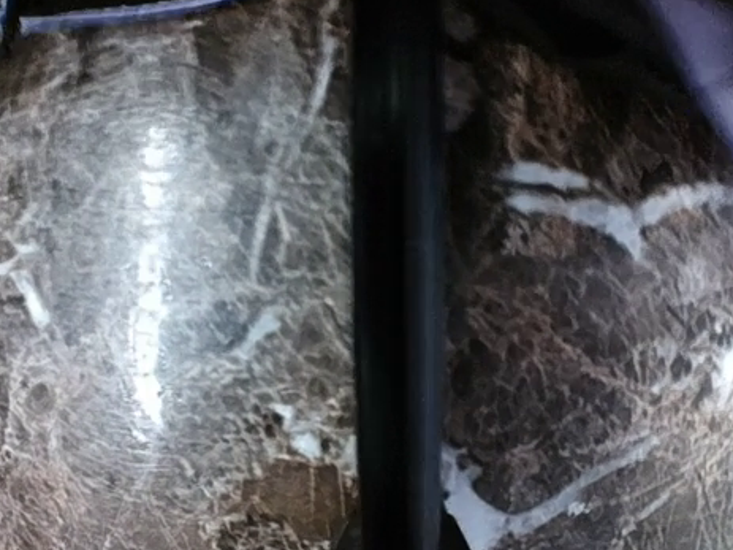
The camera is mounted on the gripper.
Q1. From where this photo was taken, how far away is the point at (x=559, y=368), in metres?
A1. 0.096

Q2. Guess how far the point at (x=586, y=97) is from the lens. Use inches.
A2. 3.6

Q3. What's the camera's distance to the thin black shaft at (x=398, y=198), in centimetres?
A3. 8.7

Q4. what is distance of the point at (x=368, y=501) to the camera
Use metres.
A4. 0.091

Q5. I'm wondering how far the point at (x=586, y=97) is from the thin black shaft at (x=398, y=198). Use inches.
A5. 1.6

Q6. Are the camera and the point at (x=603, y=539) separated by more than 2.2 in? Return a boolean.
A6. True

